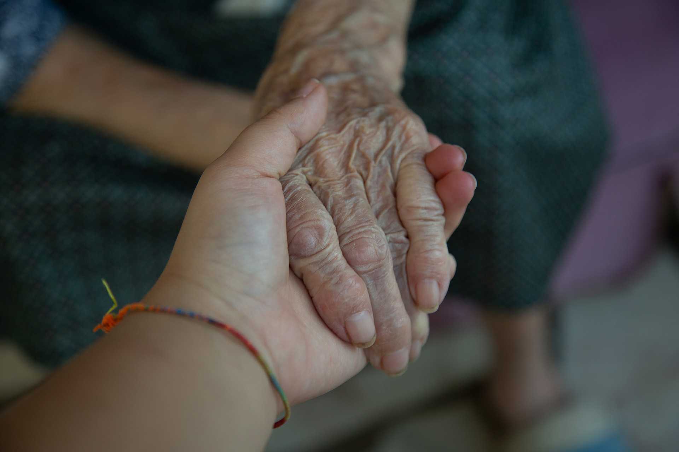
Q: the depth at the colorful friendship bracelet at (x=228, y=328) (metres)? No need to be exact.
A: 0.25 m
